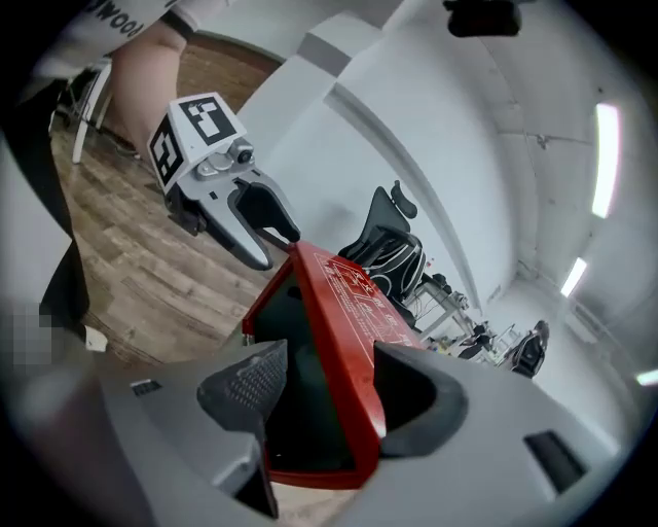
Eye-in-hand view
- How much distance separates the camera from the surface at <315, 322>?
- The distance from the camera to the surface at <315, 322> is 15.9cm.
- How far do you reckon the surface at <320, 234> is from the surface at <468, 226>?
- The actual distance between the surface at <320, 234> and the surface at <468, 226> is close to 199.1cm.
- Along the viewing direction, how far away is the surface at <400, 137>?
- The distance between the lens and the surface at <400, 137> is 106.2cm.
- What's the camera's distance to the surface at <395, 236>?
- The surface at <395, 236> is at a depth of 64.4cm.
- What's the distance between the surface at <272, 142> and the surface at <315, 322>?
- The surface at <315, 322> lies at a distance from the surface at <272, 142> of about 131.3cm.
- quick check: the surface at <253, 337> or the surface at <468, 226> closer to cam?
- The surface at <253, 337> and the surface at <468, 226> differ in depth, and the closer of them is the surface at <253, 337>.
